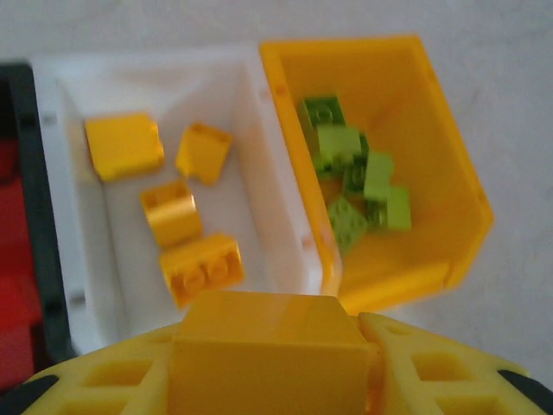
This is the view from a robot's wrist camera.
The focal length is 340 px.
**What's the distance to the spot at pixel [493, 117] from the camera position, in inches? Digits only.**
13

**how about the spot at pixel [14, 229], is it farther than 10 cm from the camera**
yes

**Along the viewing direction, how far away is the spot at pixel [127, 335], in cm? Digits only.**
21

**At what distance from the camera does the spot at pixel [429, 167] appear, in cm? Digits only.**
24

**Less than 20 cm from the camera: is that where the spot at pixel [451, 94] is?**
no

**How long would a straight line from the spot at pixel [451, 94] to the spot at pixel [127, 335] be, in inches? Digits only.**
14

